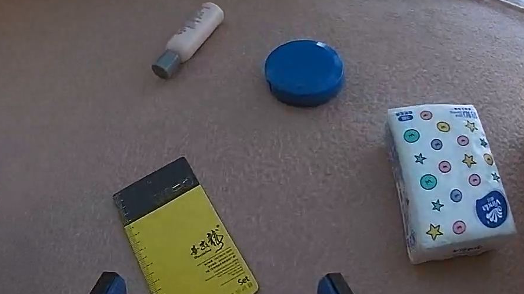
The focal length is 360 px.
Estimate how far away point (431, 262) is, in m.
0.154
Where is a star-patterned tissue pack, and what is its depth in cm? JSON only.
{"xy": [447, 182], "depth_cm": 14.2}
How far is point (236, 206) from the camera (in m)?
0.194
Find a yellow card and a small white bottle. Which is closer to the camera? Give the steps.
Yellow card: pixel (189, 259), depth: about 18.5 cm
Small white bottle: pixel (189, 40), depth: about 24.6 cm
Compare the depths: 18.5 < 24.6
Closer to the camera: yellow card
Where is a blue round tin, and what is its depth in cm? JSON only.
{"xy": [304, 70], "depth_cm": 21.1}
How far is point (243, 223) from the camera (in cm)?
18.9
